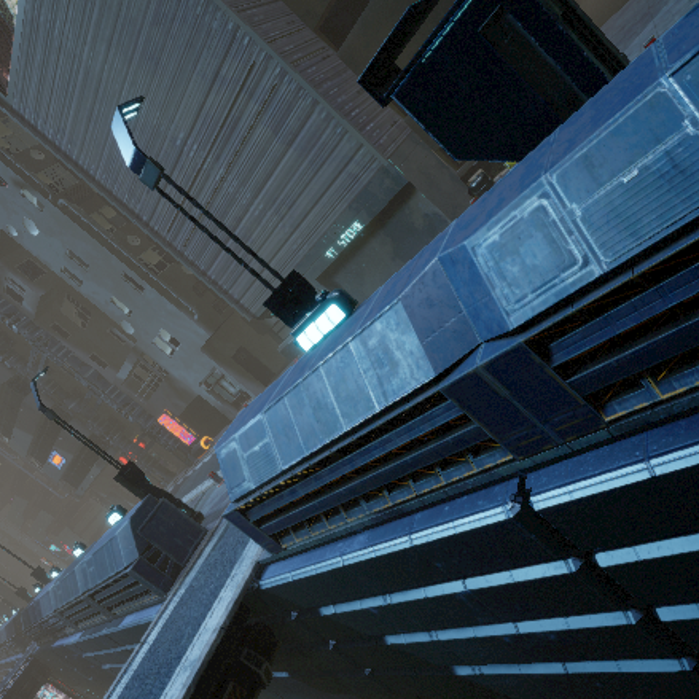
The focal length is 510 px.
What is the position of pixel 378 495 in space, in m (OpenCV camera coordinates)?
(0.37, 1.97, 6.87)

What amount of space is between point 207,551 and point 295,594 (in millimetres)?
5169

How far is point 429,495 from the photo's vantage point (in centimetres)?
625

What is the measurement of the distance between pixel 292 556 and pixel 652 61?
8180mm

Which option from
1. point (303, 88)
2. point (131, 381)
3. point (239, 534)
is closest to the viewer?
point (239, 534)

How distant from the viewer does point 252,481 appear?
7973mm

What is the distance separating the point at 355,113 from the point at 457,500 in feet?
42.7

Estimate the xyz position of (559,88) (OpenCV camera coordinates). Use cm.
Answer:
(211, -263, 524)

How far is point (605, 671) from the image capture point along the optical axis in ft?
21.0

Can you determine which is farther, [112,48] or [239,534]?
[112,48]

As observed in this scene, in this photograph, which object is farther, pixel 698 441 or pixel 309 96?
pixel 309 96

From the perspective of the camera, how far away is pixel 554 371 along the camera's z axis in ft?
14.8

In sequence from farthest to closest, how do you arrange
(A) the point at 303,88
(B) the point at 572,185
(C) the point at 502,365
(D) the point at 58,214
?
(D) the point at 58,214, (A) the point at 303,88, (C) the point at 502,365, (B) the point at 572,185

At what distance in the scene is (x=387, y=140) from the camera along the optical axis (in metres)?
15.8

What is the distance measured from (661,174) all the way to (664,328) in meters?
1.15

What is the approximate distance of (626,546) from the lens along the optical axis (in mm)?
5017

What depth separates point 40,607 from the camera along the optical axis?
23705 mm

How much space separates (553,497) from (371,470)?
2332mm

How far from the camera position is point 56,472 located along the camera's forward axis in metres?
36.9

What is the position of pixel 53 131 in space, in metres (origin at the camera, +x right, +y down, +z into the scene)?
(-11.24, -8.26, 18.90)

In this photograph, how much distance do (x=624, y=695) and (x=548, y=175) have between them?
654cm

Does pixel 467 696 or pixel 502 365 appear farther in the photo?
pixel 467 696

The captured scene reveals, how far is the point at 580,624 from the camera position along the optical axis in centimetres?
601
